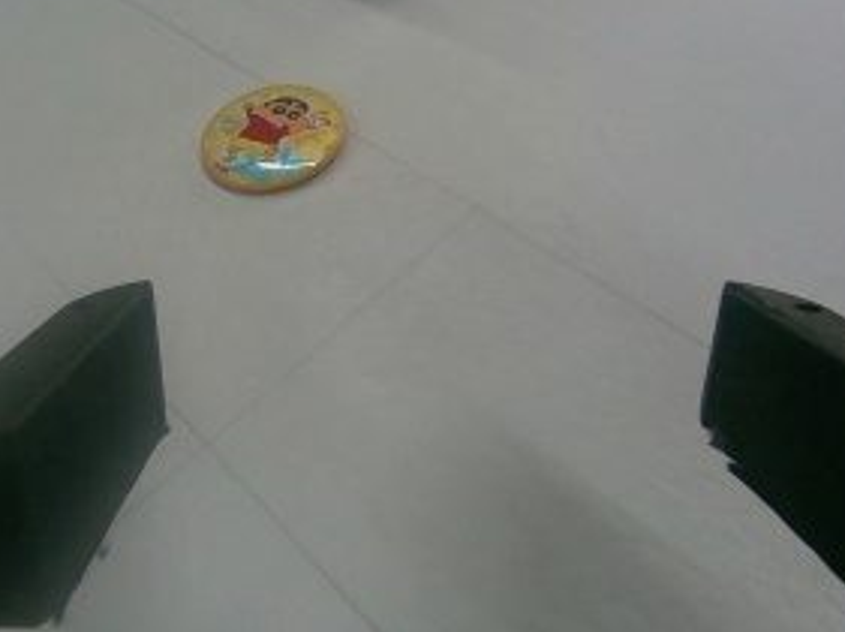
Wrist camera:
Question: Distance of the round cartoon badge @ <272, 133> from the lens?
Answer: 19.3 centimeters

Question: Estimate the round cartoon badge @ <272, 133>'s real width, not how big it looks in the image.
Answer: 4.3 centimeters

